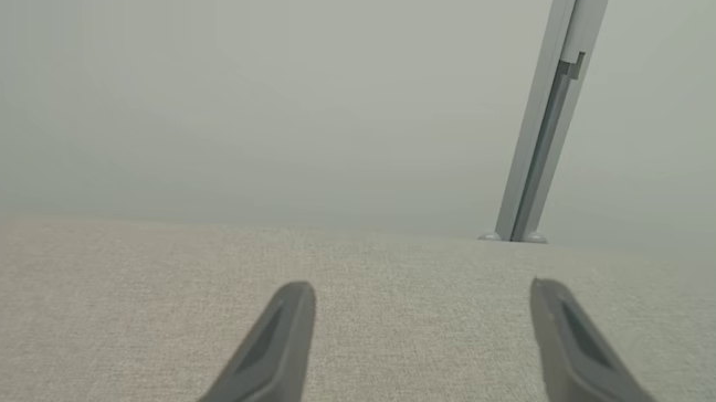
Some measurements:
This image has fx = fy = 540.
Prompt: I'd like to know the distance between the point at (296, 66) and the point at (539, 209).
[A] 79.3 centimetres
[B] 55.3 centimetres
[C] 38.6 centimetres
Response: C

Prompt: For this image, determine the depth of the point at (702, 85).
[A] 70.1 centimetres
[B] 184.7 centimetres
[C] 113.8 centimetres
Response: A

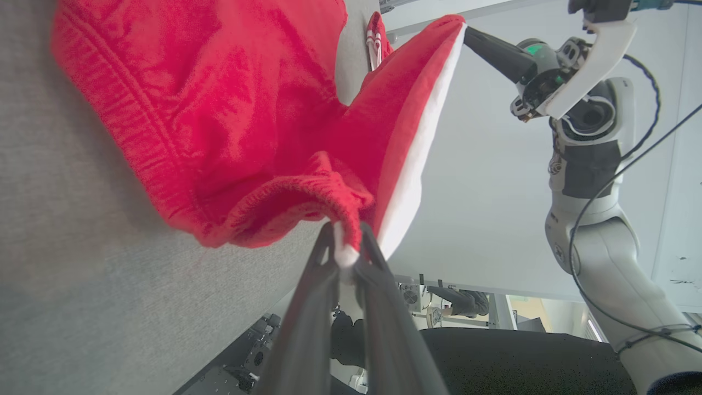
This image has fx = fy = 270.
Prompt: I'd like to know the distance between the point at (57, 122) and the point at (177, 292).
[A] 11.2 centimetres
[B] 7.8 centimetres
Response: A

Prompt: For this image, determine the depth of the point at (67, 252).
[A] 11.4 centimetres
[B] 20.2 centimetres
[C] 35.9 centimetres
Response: A

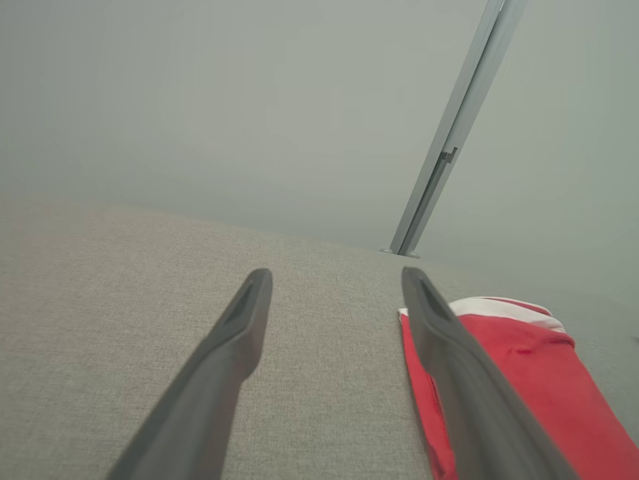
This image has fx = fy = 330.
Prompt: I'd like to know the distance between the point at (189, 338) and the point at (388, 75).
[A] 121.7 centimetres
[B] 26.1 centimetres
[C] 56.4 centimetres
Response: C

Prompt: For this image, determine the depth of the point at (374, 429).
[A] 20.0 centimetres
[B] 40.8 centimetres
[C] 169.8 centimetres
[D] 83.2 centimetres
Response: A

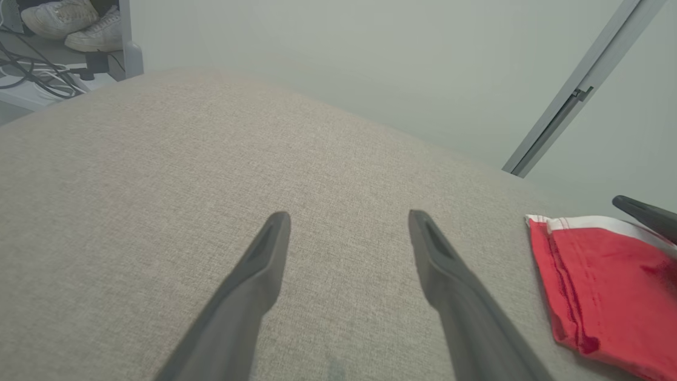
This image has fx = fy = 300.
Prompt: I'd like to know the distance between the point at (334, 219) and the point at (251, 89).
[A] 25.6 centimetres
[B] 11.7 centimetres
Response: A

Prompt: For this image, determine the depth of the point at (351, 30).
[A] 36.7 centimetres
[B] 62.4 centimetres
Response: B

